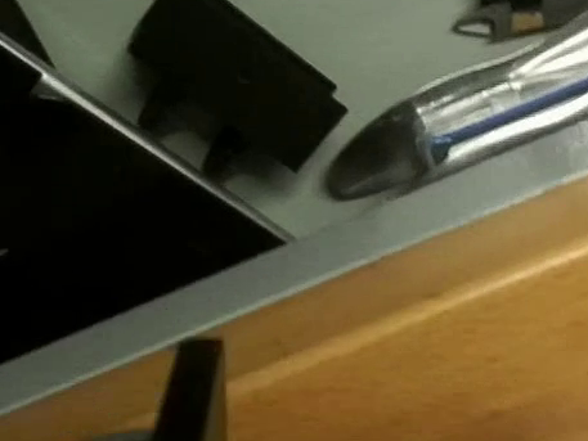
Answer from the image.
Query: how far away is the point at [449, 369] from the camera in this shot
Give it in mm.
Result: Approx. 254 millimetres
Query: Depth reading at the point at [429, 400]? Give it in mm.
Result: Approx. 257 millimetres
Query: Judge whether the point at [353, 39] lies more than 600 millimetres away from the camera. Return a boolean.
Result: False
Query: Need to know the nearer one: the point at [574, 160] or the point at [85, 187].
Result: The point at [574, 160]
Query: Camera-to-point at [130, 351] range? Give it in mm.
Result: Approx. 292 millimetres
